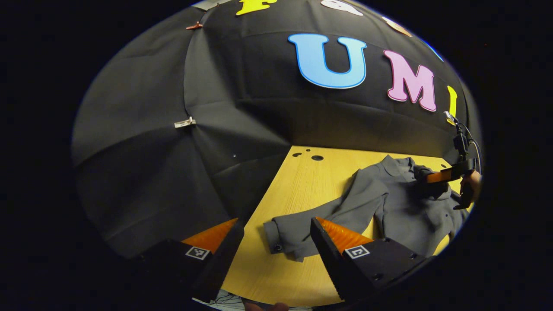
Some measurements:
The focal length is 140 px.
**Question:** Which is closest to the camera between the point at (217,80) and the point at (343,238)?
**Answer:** The point at (343,238)

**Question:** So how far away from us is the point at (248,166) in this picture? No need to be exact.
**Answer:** Roughly 26 inches

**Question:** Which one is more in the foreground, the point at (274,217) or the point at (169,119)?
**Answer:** The point at (274,217)

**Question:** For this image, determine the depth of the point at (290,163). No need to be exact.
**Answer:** Roughly 22 inches

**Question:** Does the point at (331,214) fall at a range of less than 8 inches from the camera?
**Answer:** No

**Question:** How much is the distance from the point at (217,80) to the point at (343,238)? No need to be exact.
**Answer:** Roughly 27 inches

